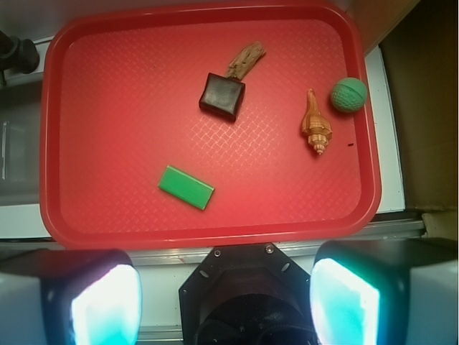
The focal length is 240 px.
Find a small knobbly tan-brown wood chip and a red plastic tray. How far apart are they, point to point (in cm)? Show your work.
Small knobbly tan-brown wood chip: at (245, 59), depth ≈ 29.1 cm
Red plastic tray: at (72, 216), depth ≈ 28.9 cm
Gap in the image plane ≈ 29.2 cm
Depth gap = 29.1 - 28.9 = 0.2 cm
Total distance = sqrt(gap in the image plane^2 + depth gap^2) = sqrt(29.2^2 + 0.2^2) = 29.2 cm
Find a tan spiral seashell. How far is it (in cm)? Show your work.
Location: (315, 122)
Opposite edges: (301, 128), (323, 117)
Size in pixels = sqrt((323 - 301)^2 + (128 - 117)^2) = 25 px
Actual size ≈ 2.8 cm
Depth = focal length * actual size / size in pixels = 240 * 2.8 / 25 = 26.9 cm
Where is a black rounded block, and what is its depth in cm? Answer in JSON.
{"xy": [221, 95], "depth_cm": 28.1}
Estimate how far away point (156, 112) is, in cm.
29.9
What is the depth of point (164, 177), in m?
0.282
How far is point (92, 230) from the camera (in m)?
0.287
